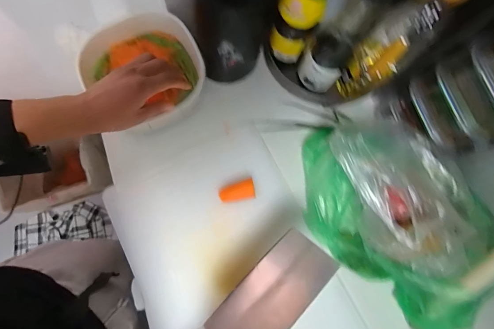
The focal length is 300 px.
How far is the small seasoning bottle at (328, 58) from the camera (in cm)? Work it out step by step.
Edge pixels: (338, 35), (308, 90)
True span ≈ 10.4 cm
Apparent span = √((338 - 308)² + (90 - 35)²) = 63 px
Depth = focal length × true span / apparent span = 300 × 10.4 / 63 = 49.5 cm
